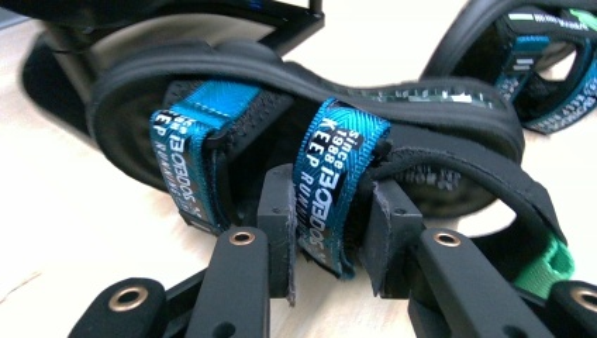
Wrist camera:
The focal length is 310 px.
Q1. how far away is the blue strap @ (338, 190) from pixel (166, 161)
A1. Approximately 5.5 centimeters.

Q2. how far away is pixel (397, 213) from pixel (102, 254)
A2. Approximately 16.5 centimeters.

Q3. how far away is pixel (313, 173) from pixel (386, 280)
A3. Approximately 3.4 centimeters.

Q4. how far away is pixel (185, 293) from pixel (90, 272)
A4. Approximately 13.4 centimeters.

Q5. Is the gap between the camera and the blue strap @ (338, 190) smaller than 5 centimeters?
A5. No.

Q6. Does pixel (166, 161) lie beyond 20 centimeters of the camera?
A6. No.

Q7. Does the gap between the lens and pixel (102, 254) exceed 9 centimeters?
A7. Yes.

